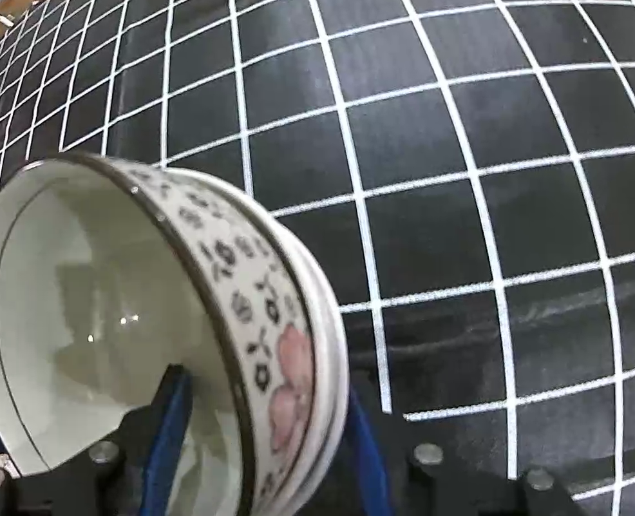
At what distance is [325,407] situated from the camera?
0.287 ft

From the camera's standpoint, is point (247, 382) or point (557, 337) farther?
point (557, 337)

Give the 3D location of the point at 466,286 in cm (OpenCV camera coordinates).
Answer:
(6.0, 1.1, 15.0)

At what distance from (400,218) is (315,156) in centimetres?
5.0

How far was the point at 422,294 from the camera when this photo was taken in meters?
0.155

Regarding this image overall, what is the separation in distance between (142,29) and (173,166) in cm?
14.2

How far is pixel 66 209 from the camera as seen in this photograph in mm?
103

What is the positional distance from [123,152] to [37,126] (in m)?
0.136

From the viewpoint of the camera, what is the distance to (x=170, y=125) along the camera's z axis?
0.694 feet

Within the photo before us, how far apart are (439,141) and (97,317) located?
158mm

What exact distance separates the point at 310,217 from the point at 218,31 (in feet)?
0.480

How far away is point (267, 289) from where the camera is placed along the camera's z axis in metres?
0.079

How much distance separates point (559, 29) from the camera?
0.156 meters

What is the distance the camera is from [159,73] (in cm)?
22.6

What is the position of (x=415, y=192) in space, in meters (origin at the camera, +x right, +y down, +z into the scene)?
(0.042, -0.028, 0.164)

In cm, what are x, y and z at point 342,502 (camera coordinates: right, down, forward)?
(1.4, 10.2, 14.3)

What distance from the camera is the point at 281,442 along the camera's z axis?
0.073 metres

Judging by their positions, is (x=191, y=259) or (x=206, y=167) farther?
(x=206, y=167)

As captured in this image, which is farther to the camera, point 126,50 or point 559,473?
point 126,50

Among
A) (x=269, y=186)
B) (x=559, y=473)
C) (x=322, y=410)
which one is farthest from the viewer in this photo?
(x=269, y=186)

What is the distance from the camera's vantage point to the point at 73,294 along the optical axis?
0.120m

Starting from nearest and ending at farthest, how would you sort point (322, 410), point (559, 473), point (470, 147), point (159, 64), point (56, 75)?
1. point (322, 410)
2. point (559, 473)
3. point (470, 147)
4. point (159, 64)
5. point (56, 75)
